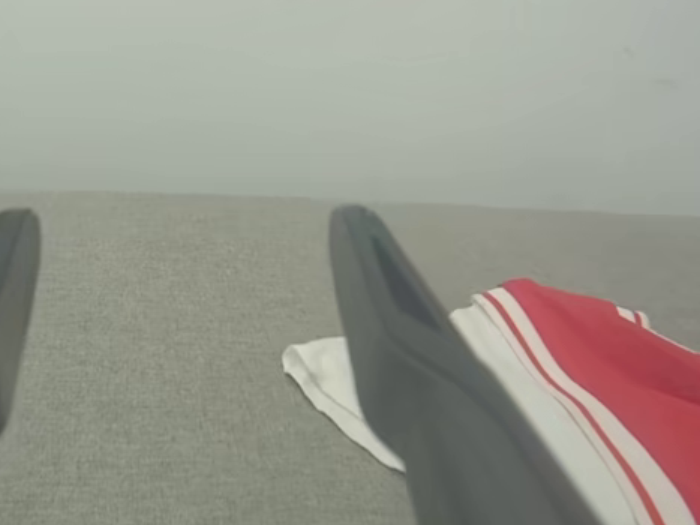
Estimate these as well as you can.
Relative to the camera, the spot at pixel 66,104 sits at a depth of 595 millimeters.
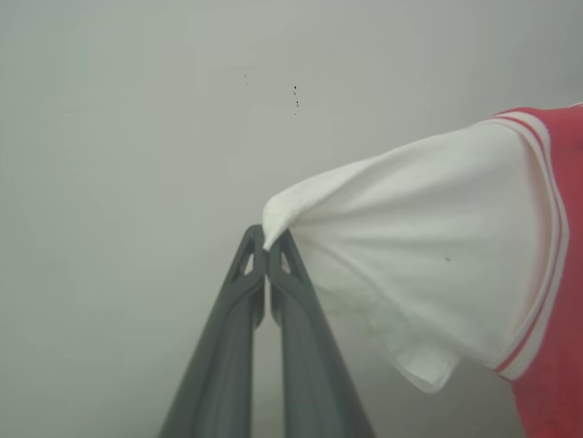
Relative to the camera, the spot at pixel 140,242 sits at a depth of 492 millimeters.
